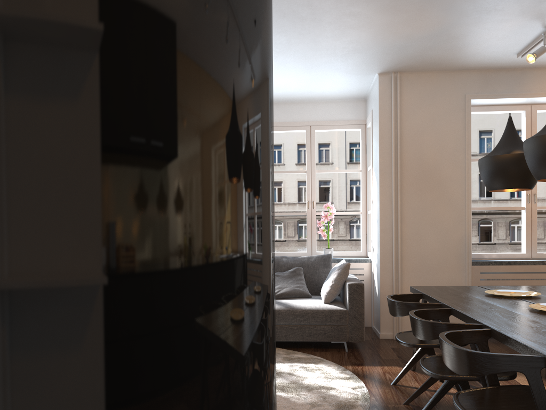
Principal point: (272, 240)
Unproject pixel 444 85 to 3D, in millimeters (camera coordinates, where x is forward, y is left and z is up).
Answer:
(4905, -1789, 1614)

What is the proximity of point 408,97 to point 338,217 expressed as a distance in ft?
178

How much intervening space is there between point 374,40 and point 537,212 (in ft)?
163

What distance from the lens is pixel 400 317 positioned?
4.94 m

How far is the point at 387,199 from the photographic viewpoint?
4963mm

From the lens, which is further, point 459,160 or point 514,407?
point 459,160

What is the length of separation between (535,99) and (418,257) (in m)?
2.03

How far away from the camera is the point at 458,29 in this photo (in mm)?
3886

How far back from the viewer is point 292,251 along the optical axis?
6028 cm

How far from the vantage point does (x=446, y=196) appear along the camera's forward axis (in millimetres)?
4923

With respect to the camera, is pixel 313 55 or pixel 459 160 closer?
pixel 313 55

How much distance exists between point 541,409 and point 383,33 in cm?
324

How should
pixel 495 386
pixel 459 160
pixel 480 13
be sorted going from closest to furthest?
1. pixel 495 386
2. pixel 480 13
3. pixel 459 160

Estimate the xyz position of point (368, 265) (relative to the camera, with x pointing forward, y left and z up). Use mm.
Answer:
(5613, -1133, -292)

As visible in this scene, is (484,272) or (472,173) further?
(472,173)

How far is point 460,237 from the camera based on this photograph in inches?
194

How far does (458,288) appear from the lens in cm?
371

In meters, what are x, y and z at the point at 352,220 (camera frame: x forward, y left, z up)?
(58.15, -9.83, 2.50)

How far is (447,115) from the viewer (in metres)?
4.91

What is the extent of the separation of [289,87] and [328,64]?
82 centimetres

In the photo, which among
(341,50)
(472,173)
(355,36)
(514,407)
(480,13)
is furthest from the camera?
(472,173)

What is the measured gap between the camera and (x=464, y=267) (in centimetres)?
492

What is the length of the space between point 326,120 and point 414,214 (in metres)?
1.77
